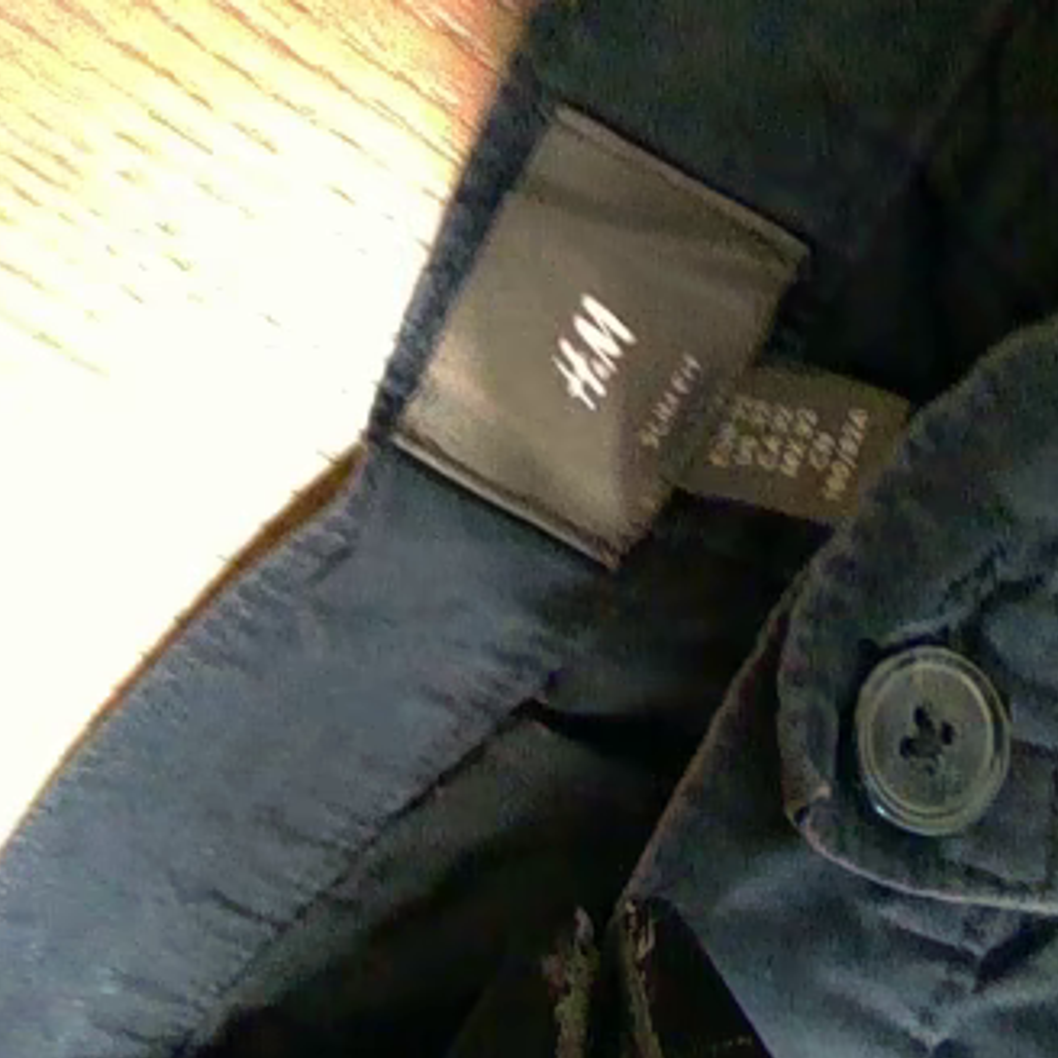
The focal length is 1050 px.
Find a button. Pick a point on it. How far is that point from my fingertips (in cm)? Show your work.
Where the fingertips would meet: pixel (596, 954), depth ~ 9.5 cm
Button: pixel (933, 714), depth ~ 12.8 cm
Ahead = object depth - fingertip depth = 12.8 - 9.5 = 3.3 cm
Right of the fingertips ~ 4.1 cm
Down from the fingertips ~ -1.8 cm
Total distance = sqrt(ahead**2 + right**2 + down**2) = sqrt(3.3**2 + 4.1**2 + (-1.8)**2) = 5.6 cm
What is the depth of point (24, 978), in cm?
16.0
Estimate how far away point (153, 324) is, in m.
0.115
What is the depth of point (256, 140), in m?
0.106
